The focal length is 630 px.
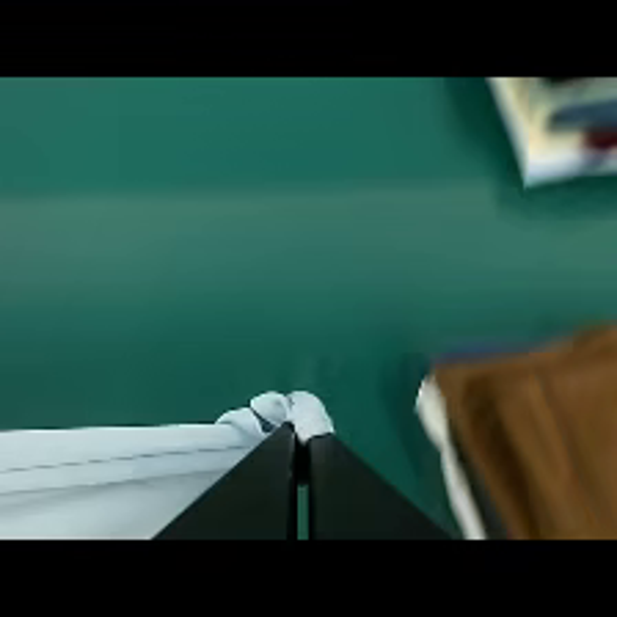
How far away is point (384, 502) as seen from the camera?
0.12 m
